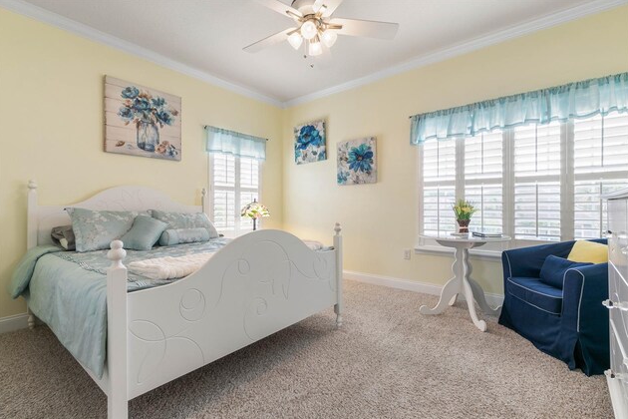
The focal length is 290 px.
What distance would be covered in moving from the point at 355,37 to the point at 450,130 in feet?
4.45

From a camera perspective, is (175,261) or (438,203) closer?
(175,261)

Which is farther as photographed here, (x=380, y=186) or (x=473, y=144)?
(x=380, y=186)

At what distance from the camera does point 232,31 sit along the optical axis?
274 cm

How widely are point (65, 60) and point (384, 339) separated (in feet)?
11.9

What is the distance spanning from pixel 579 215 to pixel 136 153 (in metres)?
4.22

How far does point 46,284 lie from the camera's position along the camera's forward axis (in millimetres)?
1789

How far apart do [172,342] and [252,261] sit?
0.55 m

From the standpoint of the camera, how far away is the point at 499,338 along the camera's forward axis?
7.05 feet

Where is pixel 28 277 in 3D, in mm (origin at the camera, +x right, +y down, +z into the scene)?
(-2067, 495, 2084)

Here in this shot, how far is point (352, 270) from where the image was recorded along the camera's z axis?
3909mm

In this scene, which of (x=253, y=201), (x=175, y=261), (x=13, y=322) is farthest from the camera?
(x=253, y=201)

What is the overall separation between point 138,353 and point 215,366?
0.69 meters

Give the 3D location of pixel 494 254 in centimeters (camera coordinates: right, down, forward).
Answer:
(177, 45, 282)

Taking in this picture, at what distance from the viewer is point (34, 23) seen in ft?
8.04

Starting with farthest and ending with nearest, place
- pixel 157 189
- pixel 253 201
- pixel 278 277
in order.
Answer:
pixel 253 201 > pixel 157 189 > pixel 278 277

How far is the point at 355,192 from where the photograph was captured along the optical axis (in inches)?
152

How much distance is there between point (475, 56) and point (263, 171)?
2.97 m

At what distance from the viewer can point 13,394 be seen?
1.53 meters

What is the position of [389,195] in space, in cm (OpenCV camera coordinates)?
(93, -18, 355)

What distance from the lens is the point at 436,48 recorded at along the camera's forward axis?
310 cm

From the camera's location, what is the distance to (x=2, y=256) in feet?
7.64

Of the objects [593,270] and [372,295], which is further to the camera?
[372,295]
